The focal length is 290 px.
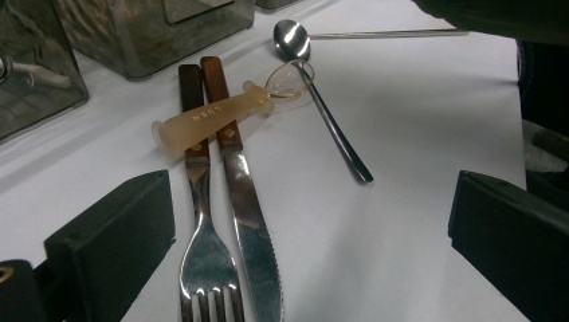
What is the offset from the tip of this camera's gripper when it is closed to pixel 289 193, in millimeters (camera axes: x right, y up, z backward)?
(-7, -11, -50)

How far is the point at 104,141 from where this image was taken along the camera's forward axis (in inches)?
6.64

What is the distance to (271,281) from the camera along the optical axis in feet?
0.42

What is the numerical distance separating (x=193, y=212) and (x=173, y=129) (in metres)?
0.04

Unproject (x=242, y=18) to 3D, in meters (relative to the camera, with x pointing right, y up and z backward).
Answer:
(-0.040, 0.135, -0.274)

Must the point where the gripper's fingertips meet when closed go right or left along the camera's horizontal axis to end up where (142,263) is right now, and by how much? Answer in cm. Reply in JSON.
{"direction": "left", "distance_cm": 4.5}

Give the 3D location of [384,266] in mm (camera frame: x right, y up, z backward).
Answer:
(49, -52, -143)

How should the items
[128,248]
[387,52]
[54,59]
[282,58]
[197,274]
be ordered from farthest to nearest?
[387,52] → [282,58] → [54,59] → [197,274] → [128,248]

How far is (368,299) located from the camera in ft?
0.43

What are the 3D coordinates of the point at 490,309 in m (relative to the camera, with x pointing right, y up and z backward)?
(0.097, -0.070, -0.136)

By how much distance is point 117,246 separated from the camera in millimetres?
63

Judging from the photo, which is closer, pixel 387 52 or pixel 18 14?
pixel 18 14

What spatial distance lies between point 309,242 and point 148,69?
16.6 cm

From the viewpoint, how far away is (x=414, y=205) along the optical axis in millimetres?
172

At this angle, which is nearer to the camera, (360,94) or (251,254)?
(251,254)

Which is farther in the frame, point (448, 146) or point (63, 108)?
point (448, 146)

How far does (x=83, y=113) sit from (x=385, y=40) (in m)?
0.30

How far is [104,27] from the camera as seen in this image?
0.19 meters

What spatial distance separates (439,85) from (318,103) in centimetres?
13.5

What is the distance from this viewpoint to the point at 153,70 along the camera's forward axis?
214 millimetres

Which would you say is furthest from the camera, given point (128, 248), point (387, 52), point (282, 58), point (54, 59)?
point (387, 52)

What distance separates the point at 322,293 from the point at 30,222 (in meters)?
0.14

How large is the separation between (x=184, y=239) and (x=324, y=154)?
9.8 centimetres

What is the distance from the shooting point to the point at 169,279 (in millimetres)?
123

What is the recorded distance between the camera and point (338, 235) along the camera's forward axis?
0.15 metres

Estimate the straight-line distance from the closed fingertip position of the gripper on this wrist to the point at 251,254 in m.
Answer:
0.05

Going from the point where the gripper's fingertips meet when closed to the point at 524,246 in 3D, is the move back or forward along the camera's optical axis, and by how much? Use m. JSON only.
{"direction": "back", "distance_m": 0.050}
